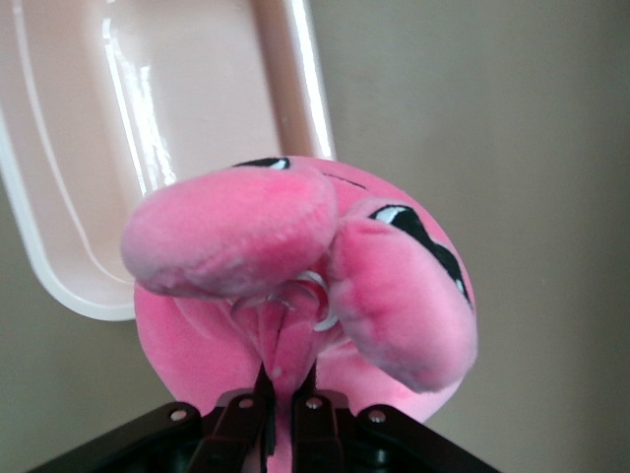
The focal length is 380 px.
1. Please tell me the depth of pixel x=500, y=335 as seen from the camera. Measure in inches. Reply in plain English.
Its depth is about 17.5 inches.
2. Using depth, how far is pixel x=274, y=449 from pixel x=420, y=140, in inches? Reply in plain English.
Roughly 14.0 inches in a straight line.
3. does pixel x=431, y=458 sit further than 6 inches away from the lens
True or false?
False.
